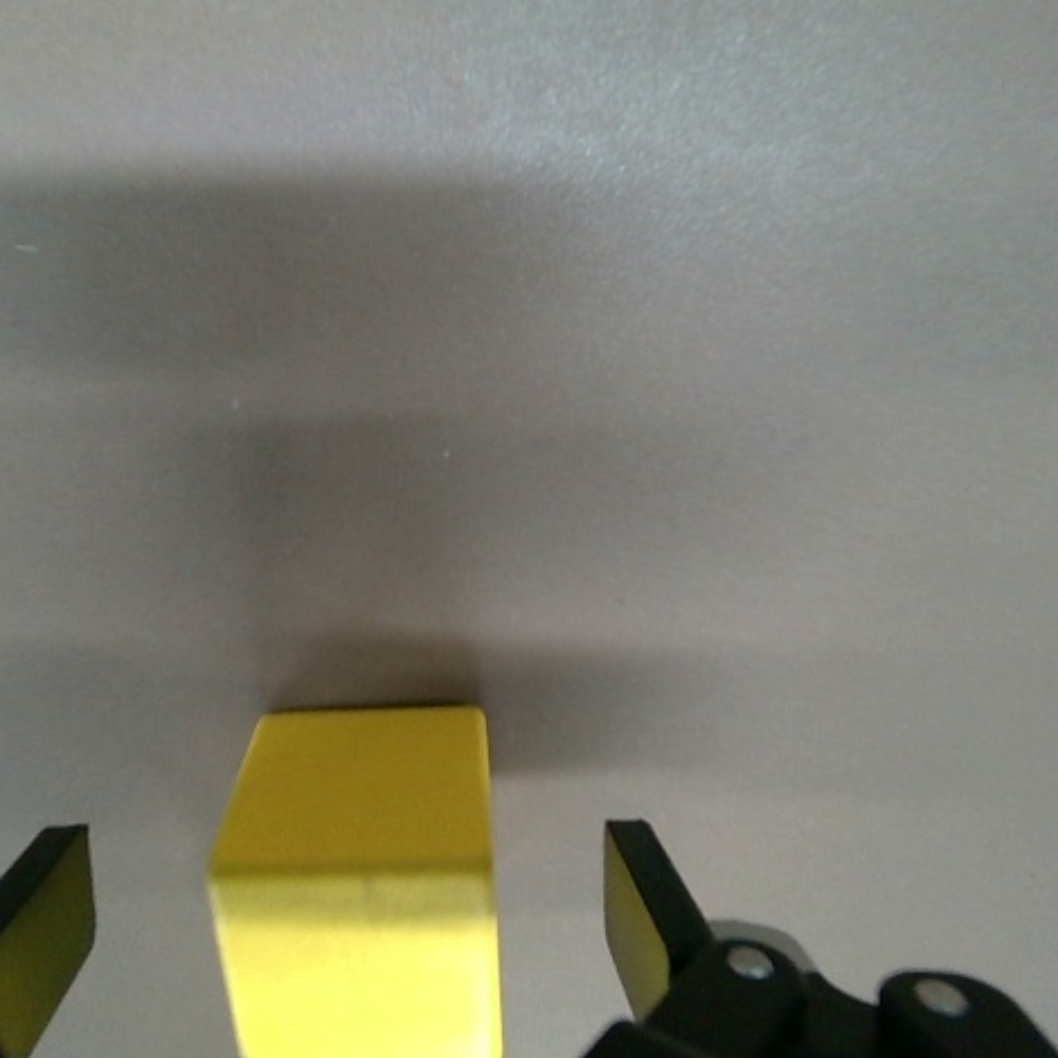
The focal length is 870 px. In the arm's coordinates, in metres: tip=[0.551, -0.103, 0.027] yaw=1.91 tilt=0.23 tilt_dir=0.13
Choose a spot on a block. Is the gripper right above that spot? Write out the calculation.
Block: at (359, 901)
Spot straight below the gripper: (348, 838)
Error right in the picture ~ 0.004 m
Error up in the picture ~ 0.006 m (as if seen from straight overhead; perspective puts the point's pixel below the landing spot)
Picture right, in the arm's axes = (cos(yaw), sin(yaw)) = (cos(1.91), sin(1.91)) = (-0.333, 0.943)
Picture up, in the arm's axes = (-sin(yaw), cos(yaw)) = (-0.943, -0.333)
Move = error right * picture right + error up * picture up = 0.004 * (-0.333, 0.943) + 0.006 * (-0.943, -0.333) = (-0.007, 0.002) m
New position = tip + move = (0.551, -0.103) + (-0.007, 0.002) = (0.544, -0.101) m
Distance to move = sqrt((-0.007)**2 + 0.002**2) = 0.007 m
Lined up (within 0.02 m)? 0.007 < 0.02, so yes
